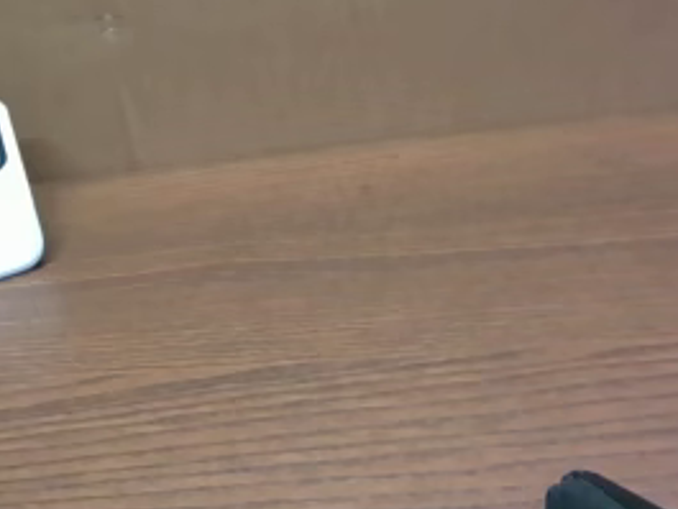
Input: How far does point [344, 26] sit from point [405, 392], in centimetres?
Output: 29.3 cm
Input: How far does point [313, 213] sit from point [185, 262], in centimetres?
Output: 9.1 cm
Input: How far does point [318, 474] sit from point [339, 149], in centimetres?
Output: 32.7 cm
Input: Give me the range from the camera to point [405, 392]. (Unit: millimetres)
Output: 389 mm
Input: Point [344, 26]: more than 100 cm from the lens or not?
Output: nope
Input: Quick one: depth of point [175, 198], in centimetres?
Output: 58.4 cm
